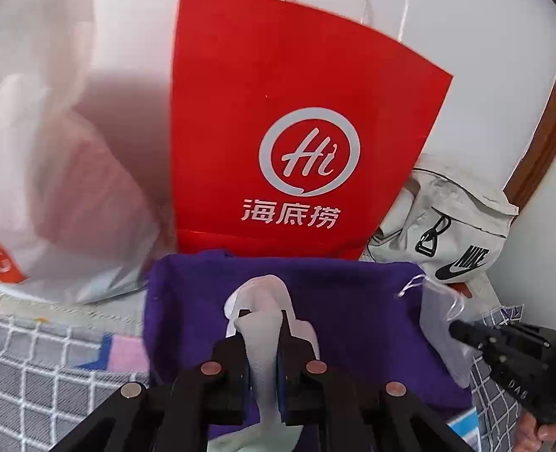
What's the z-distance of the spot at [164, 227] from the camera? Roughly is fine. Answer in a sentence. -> The distance between the lens and the spot at [164, 227] is 11 inches.
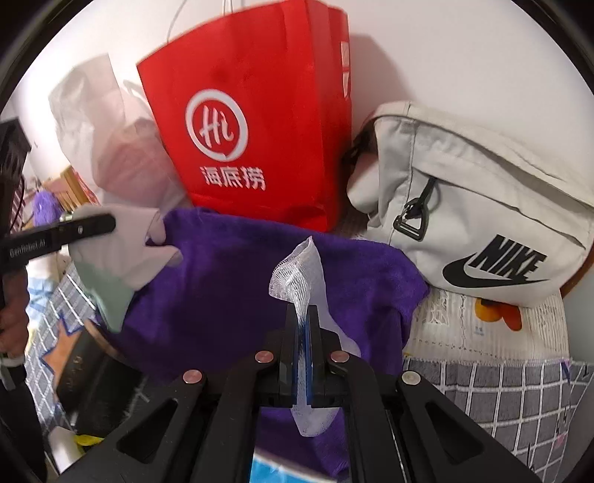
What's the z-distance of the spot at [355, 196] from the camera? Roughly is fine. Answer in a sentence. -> The distance between the lens and the spot at [355, 196] is 9 inches.
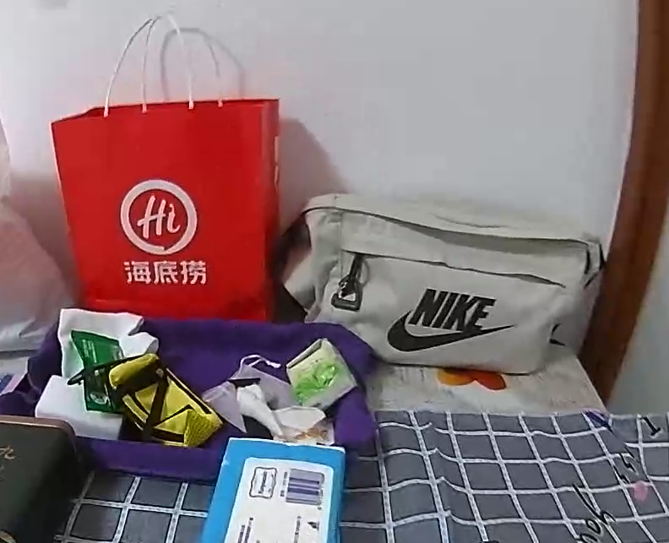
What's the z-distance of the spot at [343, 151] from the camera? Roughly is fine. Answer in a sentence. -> The distance between the lens and the spot at [343, 151] is 25 inches.
